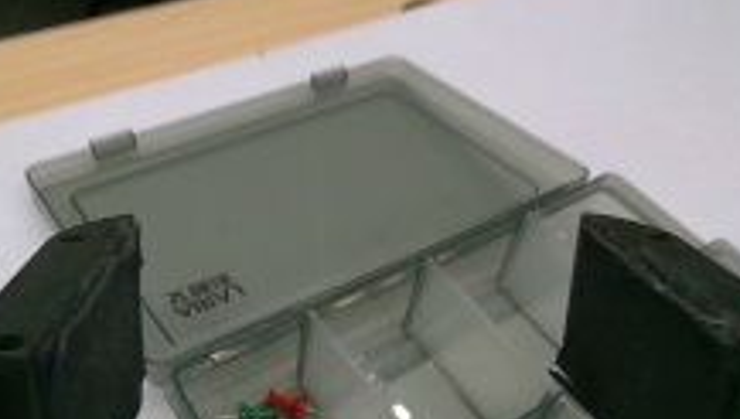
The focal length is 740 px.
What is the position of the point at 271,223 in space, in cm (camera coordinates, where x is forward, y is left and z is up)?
(30.7, 4.2, -0.6)

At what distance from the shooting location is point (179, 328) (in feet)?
0.805

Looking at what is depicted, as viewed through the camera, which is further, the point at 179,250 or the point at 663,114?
the point at 663,114

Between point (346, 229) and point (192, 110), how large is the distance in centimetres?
10.5

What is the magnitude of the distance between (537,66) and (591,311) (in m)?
0.351

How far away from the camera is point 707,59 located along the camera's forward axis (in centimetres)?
46.8

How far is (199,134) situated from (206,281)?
9.6 centimetres

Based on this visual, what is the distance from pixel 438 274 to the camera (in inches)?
9.90

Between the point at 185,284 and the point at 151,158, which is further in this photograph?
the point at 151,158

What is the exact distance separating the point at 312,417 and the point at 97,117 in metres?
0.186

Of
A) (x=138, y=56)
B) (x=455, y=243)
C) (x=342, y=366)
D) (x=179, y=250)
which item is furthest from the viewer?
(x=138, y=56)

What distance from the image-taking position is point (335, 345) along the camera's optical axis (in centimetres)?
22.2

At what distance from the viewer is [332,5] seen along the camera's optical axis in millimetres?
479

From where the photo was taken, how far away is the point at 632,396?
89mm

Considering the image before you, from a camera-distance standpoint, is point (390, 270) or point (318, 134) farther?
point (318, 134)

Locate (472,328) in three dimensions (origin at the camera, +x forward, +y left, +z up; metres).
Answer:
(0.246, -0.033, -0.040)

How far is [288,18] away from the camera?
45.6 centimetres

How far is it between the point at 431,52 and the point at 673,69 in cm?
14.6

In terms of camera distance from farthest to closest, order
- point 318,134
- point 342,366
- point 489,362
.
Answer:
point 318,134 > point 489,362 > point 342,366

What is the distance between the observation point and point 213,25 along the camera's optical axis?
0.439 m

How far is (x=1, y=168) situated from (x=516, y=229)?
0.219 m

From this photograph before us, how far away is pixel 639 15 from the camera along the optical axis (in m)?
0.496

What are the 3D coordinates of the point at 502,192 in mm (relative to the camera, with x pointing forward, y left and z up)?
(339, -59, 7)
